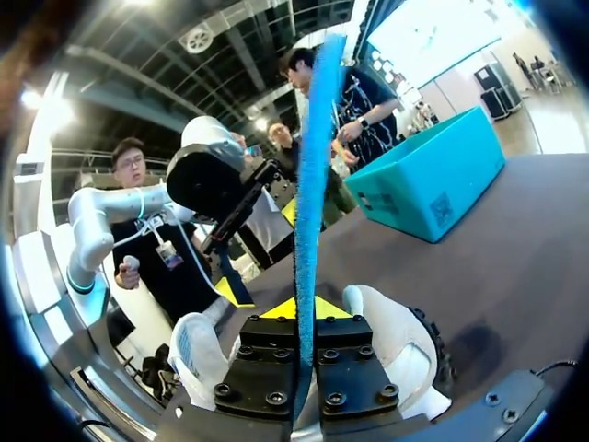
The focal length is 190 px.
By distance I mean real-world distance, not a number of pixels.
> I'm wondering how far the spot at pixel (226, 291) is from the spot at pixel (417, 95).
I'd say 685 cm.
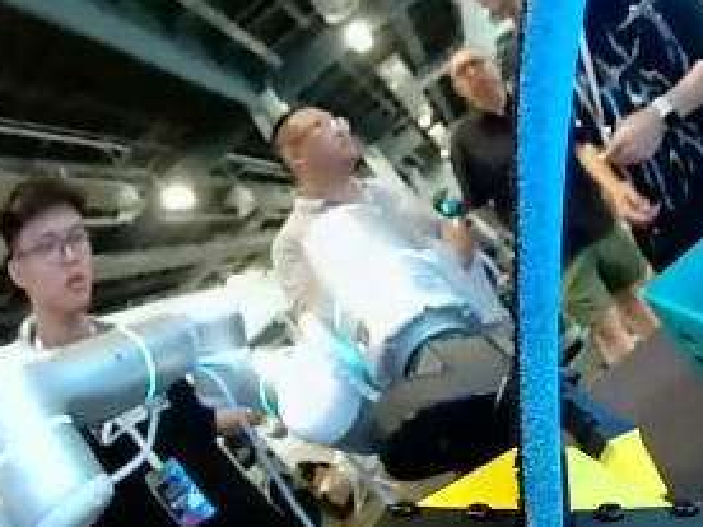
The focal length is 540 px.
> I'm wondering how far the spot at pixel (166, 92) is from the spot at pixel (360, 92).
I'd say 265 cm.
